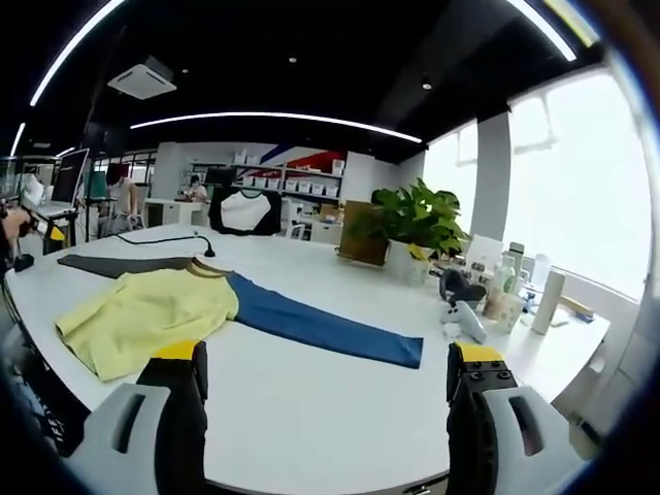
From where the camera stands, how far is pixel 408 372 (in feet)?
0.829

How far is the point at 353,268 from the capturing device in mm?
781

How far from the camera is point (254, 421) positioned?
14.8 cm

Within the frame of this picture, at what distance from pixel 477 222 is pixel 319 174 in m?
3.858

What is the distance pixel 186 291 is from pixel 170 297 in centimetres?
4.6

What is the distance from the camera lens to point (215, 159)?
510.5cm

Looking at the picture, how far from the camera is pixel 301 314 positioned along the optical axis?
1.266 feet

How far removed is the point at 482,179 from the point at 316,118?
2.915 meters

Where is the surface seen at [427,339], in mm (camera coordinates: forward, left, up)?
(344, -183, -171)

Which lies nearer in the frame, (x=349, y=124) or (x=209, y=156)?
(x=349, y=124)

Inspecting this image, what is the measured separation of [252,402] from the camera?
0.561ft

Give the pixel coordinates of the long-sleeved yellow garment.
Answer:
[144,309]

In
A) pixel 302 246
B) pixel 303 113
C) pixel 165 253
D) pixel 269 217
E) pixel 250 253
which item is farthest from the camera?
pixel 303 113

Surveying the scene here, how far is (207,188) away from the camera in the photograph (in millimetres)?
3689

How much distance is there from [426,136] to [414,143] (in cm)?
54.8

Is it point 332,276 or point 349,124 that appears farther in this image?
point 349,124

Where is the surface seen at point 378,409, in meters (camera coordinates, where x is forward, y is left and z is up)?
(0.185, -0.056, -0.180)

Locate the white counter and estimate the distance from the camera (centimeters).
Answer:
(309, 402), 18.8 centimeters

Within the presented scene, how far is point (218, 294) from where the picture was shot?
0.387 metres
